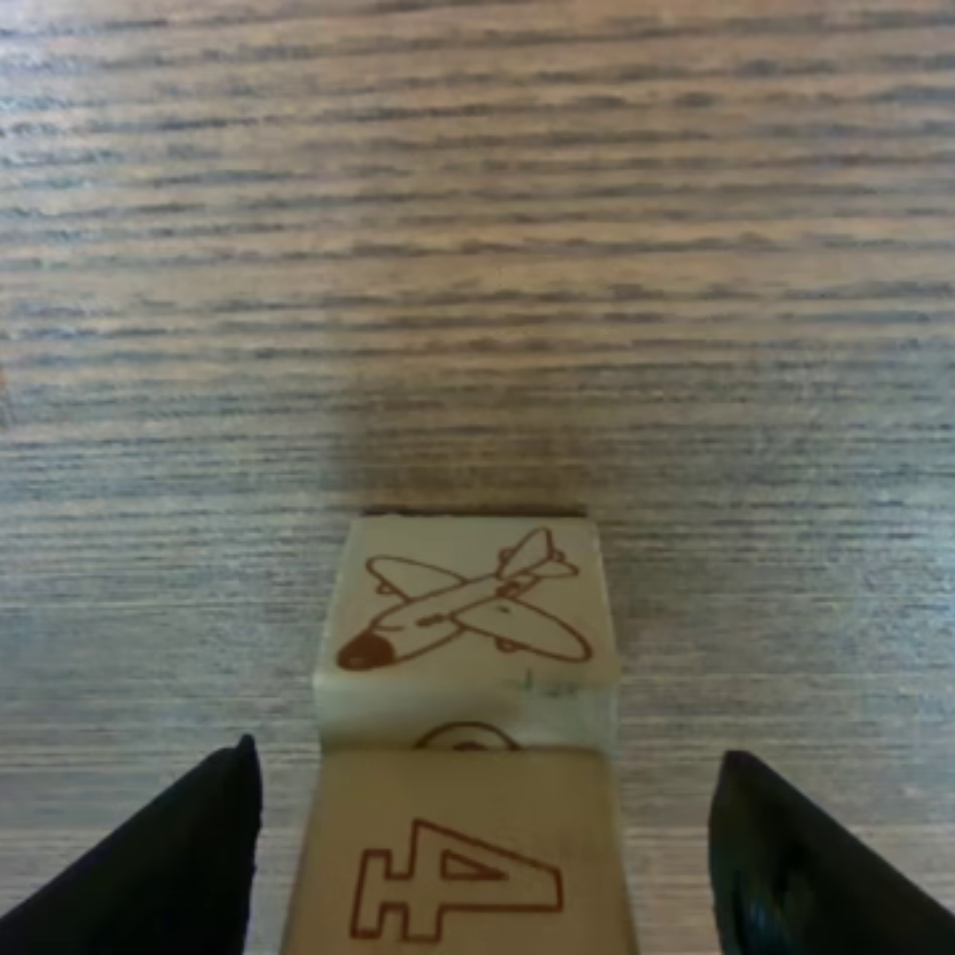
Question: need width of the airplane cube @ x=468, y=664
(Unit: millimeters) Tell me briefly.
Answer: The width across the airplane cube @ x=468, y=664 works out to 29 mm.

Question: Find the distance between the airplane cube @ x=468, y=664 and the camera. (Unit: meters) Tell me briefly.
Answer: The distance from the camera to the airplane cube @ x=468, y=664 is 0.084 m.

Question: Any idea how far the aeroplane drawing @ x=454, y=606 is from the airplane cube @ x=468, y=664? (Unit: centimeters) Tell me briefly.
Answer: Between the aeroplane drawing @ x=454, y=606 and the airplane cube @ x=468, y=664, the distance is 0.9 cm.

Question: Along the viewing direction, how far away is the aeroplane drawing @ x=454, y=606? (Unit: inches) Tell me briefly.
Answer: Relative to the camera, the aeroplane drawing @ x=454, y=606 sits at a depth of 3.6 in.

